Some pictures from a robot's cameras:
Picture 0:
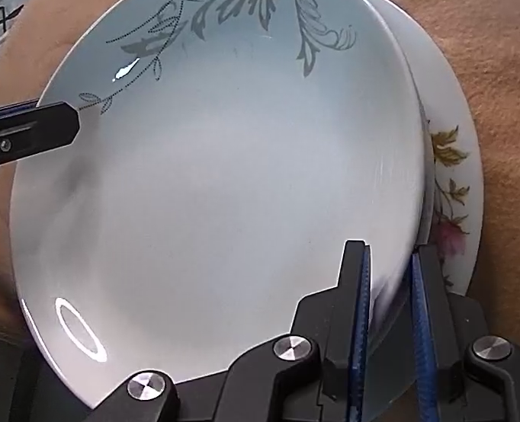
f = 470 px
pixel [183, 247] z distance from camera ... 18.6 centimetres
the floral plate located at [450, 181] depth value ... 13.7 centimetres
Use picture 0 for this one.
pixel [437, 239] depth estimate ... 13.5 centimetres
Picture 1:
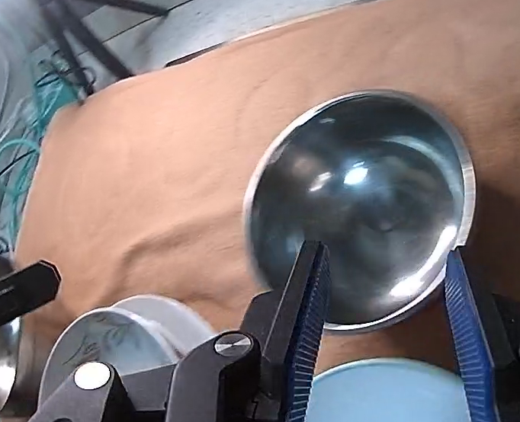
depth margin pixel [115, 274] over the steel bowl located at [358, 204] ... 14.4 centimetres
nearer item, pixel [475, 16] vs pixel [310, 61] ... pixel [475, 16]
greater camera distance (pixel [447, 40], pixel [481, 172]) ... pixel [447, 40]
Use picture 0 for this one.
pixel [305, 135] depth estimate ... 16.8 centimetres
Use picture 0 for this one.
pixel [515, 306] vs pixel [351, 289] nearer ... pixel [351, 289]
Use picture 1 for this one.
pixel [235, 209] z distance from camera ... 30.8 centimetres
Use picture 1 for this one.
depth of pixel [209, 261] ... 30.7 centimetres
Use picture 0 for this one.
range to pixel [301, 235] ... 16.1 centimetres
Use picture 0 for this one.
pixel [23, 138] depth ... 17.5 centimetres
